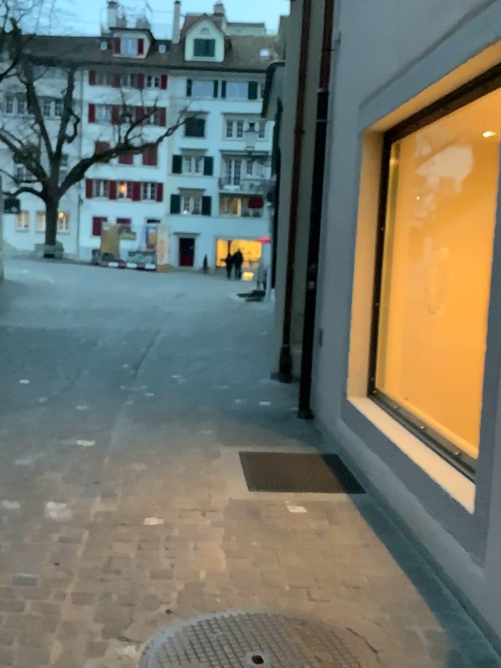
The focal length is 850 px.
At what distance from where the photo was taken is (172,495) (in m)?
4.34

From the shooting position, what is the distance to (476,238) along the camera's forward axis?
3.75m

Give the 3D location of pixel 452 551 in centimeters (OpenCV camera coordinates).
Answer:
(76, 81, 319)

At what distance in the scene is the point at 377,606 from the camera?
3082 mm

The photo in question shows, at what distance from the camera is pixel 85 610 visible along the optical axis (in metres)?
2.96

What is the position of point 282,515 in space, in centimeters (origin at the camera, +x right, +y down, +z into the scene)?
(16, 87, 410)

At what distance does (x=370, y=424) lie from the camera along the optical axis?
4600 millimetres

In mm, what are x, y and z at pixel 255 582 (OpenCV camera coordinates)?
(18, 948, 3260)

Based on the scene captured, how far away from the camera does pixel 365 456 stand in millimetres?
4588

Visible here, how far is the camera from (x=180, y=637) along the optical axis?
2786 millimetres

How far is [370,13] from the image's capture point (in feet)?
16.2

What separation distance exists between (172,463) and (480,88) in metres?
2.69

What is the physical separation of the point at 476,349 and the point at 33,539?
6.84ft

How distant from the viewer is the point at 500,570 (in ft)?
8.92
